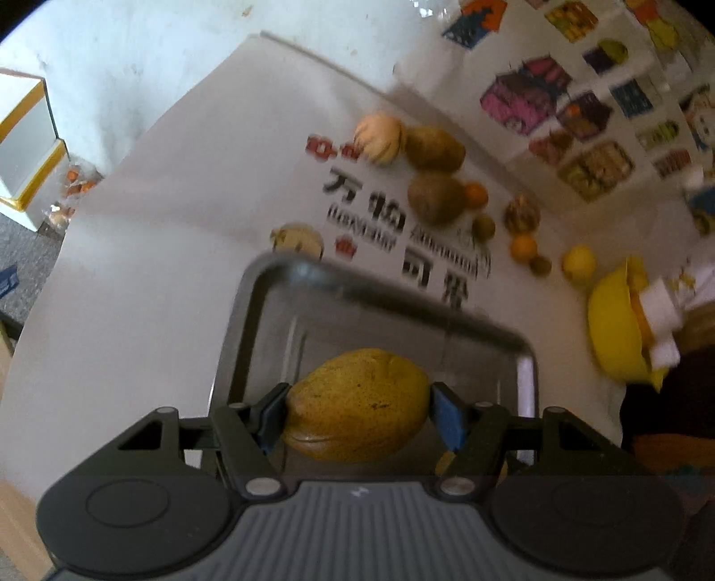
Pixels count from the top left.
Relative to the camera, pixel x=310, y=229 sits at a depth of 26cm.
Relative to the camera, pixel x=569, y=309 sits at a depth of 42cm.
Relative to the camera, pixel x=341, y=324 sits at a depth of 25cm.
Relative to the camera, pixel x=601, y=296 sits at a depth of 40cm.
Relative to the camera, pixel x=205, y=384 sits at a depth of 19cm.
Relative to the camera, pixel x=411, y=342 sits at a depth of 27cm.
